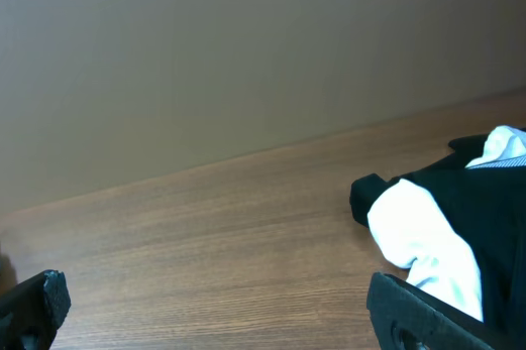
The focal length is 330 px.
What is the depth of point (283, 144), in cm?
61.6
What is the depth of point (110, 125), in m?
0.635
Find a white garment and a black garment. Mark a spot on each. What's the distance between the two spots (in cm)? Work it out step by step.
White garment: at (421, 245), depth ~ 28.3 cm
Black garment: at (489, 199), depth ~ 32.0 cm
Offset in the image plane ~ 9.8 cm
Depth offset = 32.0 - 28.3 = 3.7 cm
Straight-line distance = sqrt(offset in the image plane**2 + depth offset**2) = sqrt(9.8**2 + 3.7**2) = 10.5 cm
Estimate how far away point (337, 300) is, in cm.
29.4
